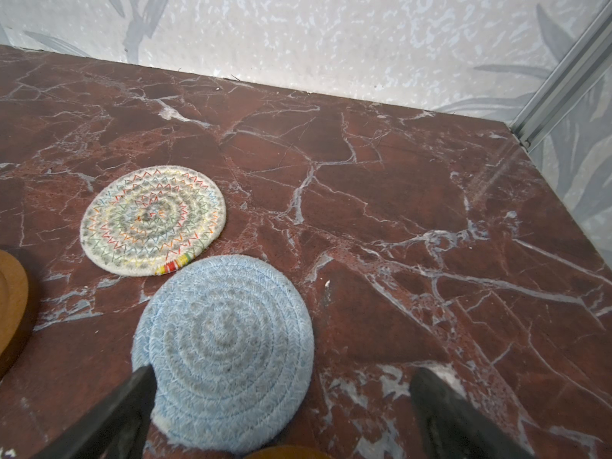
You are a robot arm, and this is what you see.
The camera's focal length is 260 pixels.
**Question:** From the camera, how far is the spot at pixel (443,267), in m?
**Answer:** 0.22 m

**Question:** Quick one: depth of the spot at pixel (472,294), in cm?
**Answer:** 21 cm

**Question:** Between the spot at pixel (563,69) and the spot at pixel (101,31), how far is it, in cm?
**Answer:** 64 cm

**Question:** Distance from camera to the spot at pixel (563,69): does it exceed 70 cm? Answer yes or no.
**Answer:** No

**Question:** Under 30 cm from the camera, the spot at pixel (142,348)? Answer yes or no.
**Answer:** Yes

